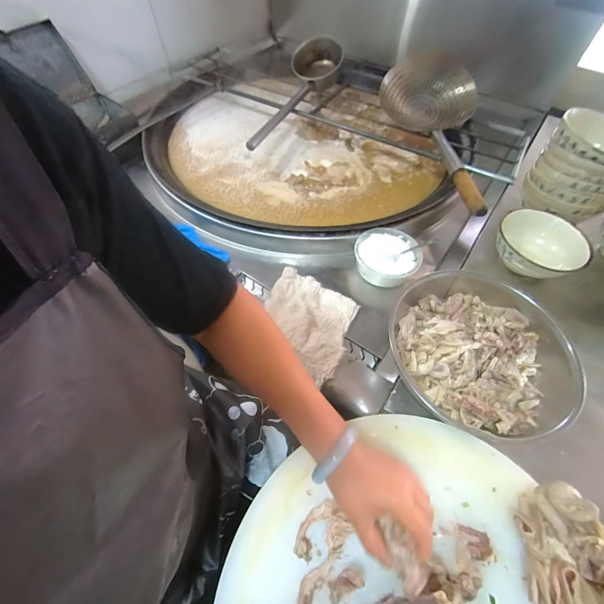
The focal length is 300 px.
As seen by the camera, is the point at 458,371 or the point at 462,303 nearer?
the point at 458,371

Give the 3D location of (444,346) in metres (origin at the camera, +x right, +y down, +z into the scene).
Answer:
(0.217, 0.067, 0.458)

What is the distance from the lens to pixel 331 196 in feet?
2.50

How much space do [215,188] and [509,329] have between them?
715mm

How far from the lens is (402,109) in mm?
702

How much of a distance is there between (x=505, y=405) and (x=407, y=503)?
9.00 inches

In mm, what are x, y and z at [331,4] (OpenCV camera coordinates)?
(62, -624, 630)

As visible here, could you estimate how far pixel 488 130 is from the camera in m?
0.64

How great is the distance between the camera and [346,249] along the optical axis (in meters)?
0.70

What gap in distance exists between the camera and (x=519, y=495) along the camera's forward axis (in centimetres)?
36.9

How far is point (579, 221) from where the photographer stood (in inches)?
20.30

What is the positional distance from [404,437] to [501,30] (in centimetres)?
68.6

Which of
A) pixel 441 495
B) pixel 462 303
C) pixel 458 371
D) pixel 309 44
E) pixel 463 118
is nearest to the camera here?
pixel 441 495

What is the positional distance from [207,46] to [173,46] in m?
0.09

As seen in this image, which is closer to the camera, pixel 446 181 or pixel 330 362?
pixel 330 362

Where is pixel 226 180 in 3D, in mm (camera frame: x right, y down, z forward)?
(-195, -315, 781)

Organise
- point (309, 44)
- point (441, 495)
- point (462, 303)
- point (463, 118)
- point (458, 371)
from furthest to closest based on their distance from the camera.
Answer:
point (309, 44), point (463, 118), point (462, 303), point (458, 371), point (441, 495)

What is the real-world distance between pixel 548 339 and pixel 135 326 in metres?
0.54

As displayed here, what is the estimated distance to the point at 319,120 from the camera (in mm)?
802

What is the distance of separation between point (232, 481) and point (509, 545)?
340 mm

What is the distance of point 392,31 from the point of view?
633 millimetres

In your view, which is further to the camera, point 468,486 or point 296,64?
point 296,64

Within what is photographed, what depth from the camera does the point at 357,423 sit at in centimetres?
42.8
